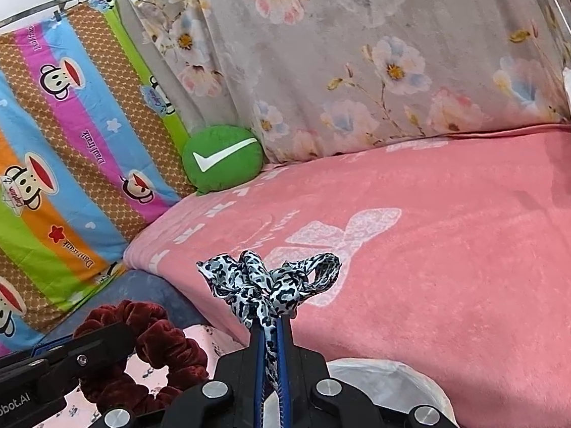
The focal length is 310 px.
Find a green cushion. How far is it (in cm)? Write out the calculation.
Location: (222, 156)
Endpoints: (184, 167), (261, 145)
Size in pixels = √((261 − 184)² + (167 − 145)²) = 80 px
Real size ≈ 34.3 cm
Depth = focal length × real size ÷ size in pixels = 310 × 34.3 ÷ 80 = 132.9 cm
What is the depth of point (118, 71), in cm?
101.8
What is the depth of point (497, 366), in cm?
23.5
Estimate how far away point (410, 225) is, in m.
0.49
